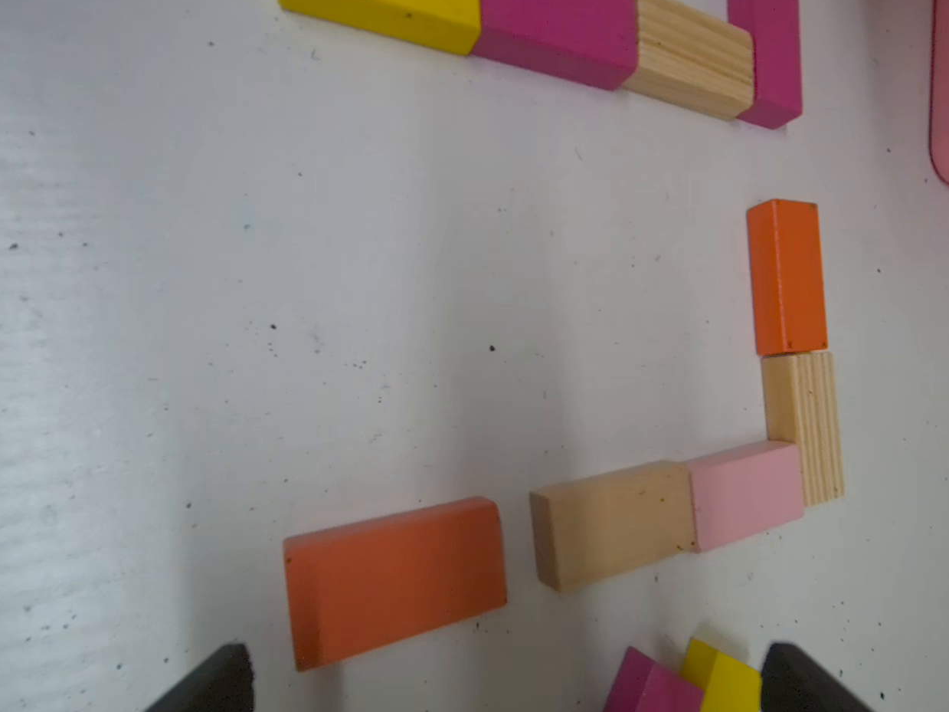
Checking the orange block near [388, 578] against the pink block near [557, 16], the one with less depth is the orange block.
